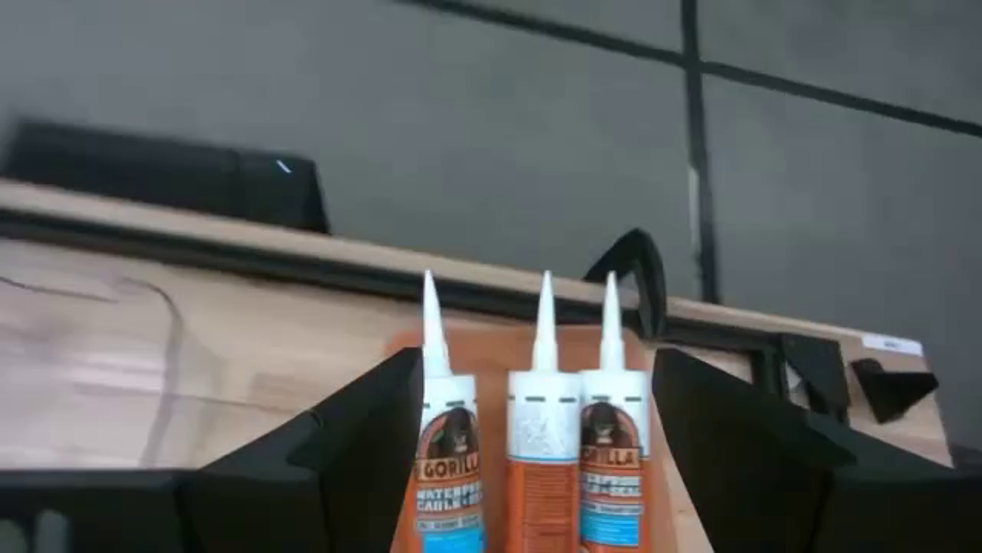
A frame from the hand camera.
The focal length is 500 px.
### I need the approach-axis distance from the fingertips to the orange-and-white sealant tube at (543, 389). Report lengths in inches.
About 7.1 in.

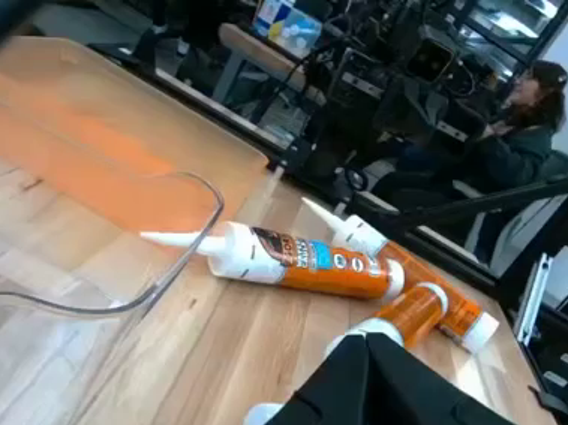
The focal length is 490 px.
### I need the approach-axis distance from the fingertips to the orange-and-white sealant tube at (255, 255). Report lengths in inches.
About 12.1 in.

